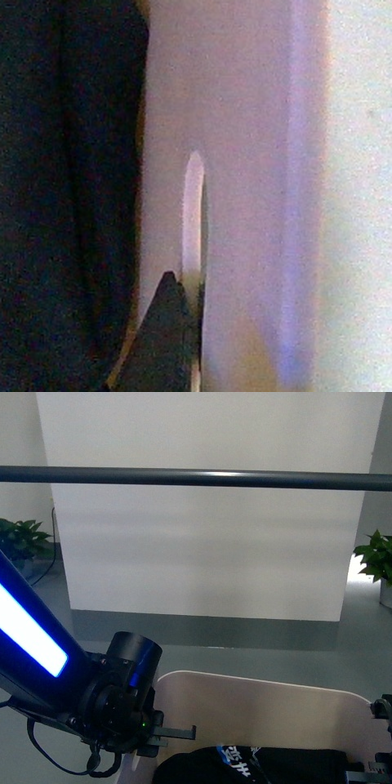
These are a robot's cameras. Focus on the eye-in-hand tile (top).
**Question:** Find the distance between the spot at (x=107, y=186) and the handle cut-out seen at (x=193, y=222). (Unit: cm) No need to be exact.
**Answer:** ~6 cm

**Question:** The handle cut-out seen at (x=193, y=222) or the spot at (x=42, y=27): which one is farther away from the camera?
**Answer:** the spot at (x=42, y=27)

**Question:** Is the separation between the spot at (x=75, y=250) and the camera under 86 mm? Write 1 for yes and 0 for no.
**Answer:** 0

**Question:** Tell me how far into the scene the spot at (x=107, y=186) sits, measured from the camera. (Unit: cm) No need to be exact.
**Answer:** ~15 cm

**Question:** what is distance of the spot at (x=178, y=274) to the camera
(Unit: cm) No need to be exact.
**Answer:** ~10 cm

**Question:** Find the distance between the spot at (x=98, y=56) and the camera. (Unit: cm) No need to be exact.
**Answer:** ~16 cm

